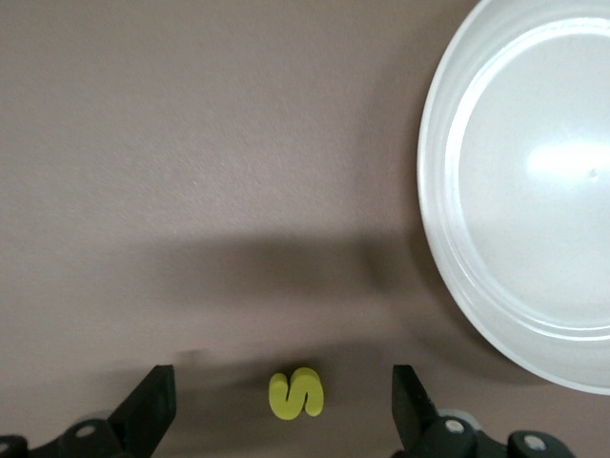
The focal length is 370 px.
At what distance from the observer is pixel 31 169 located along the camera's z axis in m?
0.158

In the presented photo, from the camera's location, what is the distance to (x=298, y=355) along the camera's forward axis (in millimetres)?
172

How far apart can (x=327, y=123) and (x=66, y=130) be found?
114 mm

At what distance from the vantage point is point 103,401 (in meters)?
0.163

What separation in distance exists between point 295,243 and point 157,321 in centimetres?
7.1

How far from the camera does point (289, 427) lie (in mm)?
173

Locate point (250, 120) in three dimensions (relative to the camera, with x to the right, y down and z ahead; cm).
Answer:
(-2.6, -5.1, 16.7)

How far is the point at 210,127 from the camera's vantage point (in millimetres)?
165

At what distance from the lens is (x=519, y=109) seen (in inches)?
6.96

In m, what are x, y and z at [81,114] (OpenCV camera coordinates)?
(-0.098, -0.052, 0.159)

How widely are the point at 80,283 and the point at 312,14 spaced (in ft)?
0.523

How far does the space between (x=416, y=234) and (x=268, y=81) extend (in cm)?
9.9

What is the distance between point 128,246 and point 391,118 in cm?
13.3

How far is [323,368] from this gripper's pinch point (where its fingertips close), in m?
0.020

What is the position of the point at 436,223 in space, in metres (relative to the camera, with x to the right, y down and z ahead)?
(0.054, -0.004, 0.156)

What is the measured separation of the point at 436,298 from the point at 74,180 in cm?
17.3

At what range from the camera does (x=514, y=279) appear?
17.9 centimetres

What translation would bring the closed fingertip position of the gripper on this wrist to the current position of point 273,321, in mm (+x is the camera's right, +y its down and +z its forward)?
(-6, -22, 6)

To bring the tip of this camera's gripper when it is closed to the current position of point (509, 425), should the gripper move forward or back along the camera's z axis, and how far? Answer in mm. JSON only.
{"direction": "forward", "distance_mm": 20}

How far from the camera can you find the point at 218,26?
16.4 cm

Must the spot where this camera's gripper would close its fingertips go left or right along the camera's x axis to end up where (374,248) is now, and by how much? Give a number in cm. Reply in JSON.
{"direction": "right", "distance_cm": 4.2}

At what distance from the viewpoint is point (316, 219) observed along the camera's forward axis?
17.1 cm
